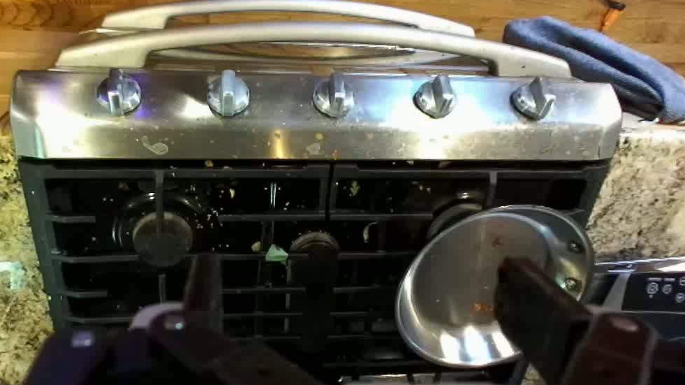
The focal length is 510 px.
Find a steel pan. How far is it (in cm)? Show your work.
Position in the image: (479, 288)
Endpoints: (415, 351), (564, 216)
Apparent size = √((564 − 415)² + (351 − 216)²) = 201 px
True size ≈ 27.0 cm
Distance from the camera = focal length × true size / apparent size = 510 × 27.0 / 201 = 68.5 cm
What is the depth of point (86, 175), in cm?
62.4
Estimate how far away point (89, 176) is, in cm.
62.8
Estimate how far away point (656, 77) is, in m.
0.689
